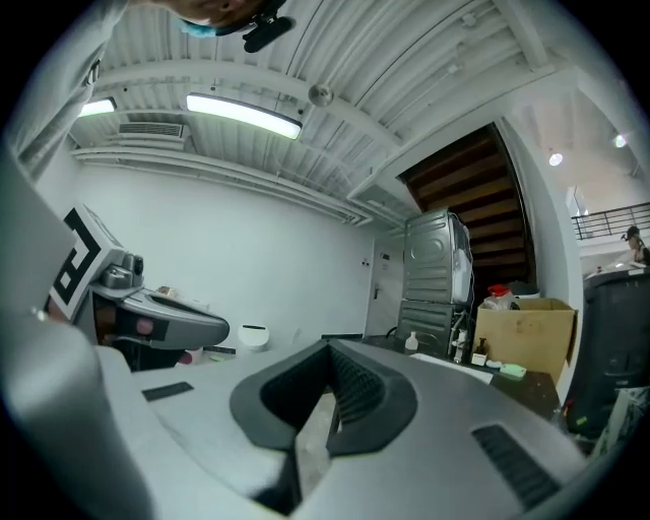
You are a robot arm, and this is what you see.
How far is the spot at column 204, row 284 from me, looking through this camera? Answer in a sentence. Seen from the camera, the spot at column 204, row 284 lies at a depth of 1.81 m.
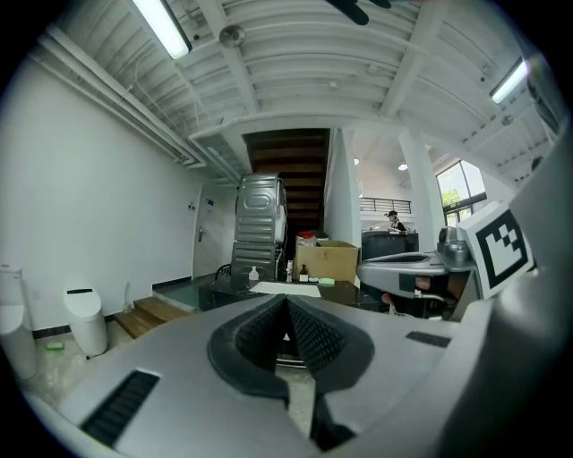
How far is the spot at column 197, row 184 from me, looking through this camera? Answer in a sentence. Seen from the camera, the spot at column 197, row 184 lies at a depth of 2.50 m.
